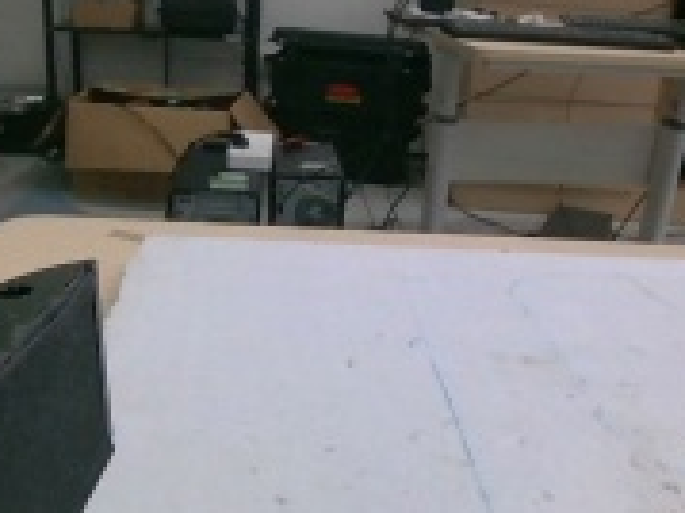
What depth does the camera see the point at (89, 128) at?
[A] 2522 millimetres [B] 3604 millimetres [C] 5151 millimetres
A

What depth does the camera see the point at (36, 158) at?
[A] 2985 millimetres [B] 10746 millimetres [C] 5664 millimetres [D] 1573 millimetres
A

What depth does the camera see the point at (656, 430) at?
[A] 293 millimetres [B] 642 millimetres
A

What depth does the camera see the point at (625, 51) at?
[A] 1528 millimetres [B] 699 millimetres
A

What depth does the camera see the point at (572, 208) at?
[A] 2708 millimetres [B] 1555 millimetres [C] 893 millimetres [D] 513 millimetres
A

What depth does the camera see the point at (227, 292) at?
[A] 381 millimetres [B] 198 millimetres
A

